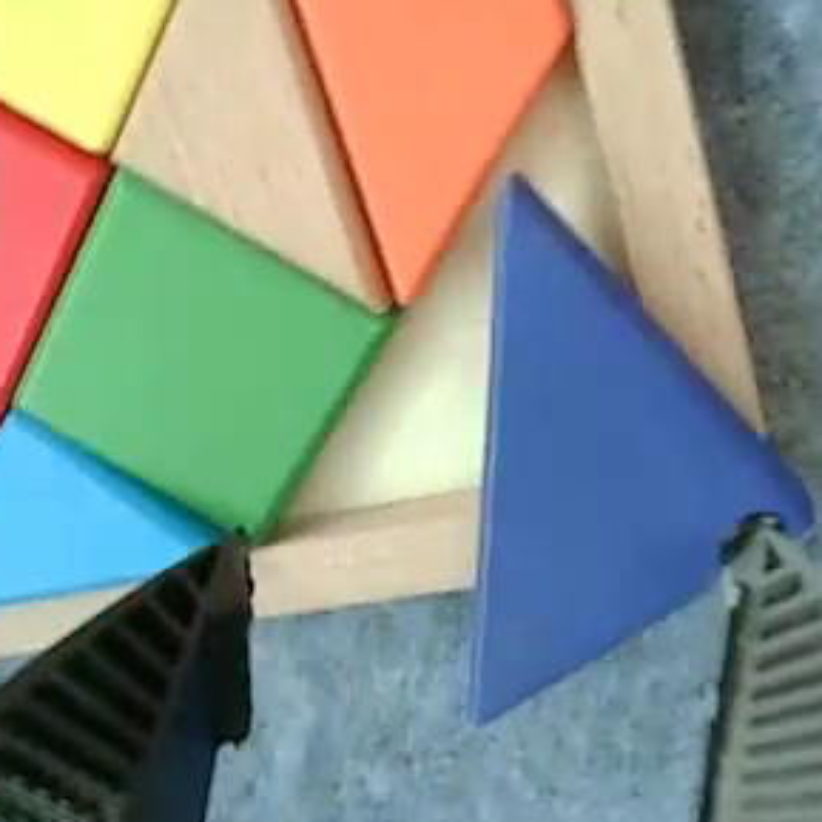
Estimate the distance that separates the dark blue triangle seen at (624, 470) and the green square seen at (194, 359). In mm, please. approx. 50 mm
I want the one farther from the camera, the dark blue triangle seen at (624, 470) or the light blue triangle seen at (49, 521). the light blue triangle
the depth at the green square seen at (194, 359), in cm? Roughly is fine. approx. 15 cm
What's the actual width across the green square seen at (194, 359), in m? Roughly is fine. approx. 0.03 m
